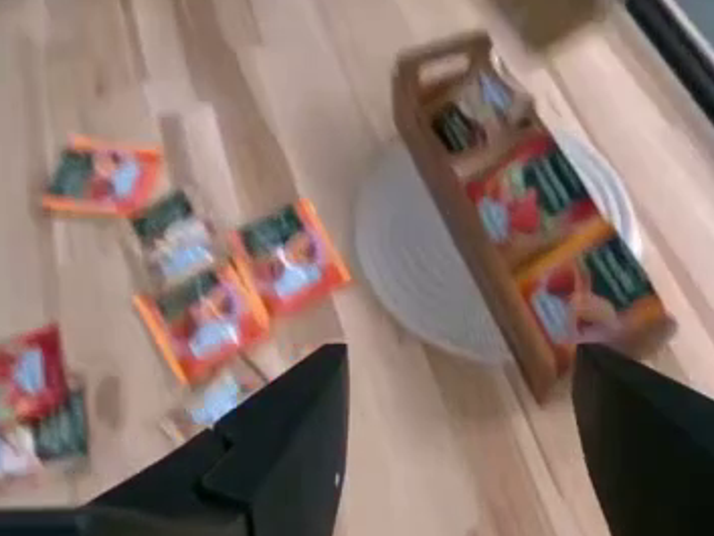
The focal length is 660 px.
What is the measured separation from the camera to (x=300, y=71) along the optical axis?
54.4cm

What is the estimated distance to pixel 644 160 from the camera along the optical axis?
0.472 meters

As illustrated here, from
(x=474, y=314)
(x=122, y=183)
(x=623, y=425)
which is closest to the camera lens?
(x=623, y=425)

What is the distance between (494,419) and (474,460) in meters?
0.028

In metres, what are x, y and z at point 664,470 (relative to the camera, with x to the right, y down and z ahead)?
(0.036, 0.024, 0.074)

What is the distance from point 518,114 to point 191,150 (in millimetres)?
251

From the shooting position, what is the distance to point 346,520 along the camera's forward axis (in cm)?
37.6

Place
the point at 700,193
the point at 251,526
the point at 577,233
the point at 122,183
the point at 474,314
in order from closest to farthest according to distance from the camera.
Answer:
the point at 251,526 < the point at 577,233 < the point at 474,314 < the point at 700,193 < the point at 122,183

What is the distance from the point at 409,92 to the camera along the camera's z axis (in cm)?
45.0

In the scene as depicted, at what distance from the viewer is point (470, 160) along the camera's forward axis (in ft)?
1.401

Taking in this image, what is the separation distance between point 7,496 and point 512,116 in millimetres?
391

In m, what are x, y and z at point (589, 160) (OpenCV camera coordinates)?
(0.173, -0.079, 0.470)

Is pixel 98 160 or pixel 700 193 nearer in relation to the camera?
pixel 700 193

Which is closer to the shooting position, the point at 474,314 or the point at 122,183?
the point at 474,314

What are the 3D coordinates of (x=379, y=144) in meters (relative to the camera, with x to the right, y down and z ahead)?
(0.018, -0.095, 0.501)

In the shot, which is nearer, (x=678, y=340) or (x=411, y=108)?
(x=678, y=340)

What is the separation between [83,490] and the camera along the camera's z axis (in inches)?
15.71

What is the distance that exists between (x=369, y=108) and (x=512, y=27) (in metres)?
0.150

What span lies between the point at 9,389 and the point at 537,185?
35.5 centimetres

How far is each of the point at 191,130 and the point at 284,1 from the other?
15.9 centimetres

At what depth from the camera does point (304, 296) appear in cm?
44.2

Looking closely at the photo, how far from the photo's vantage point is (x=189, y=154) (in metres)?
0.513

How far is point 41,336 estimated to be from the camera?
44.9 cm
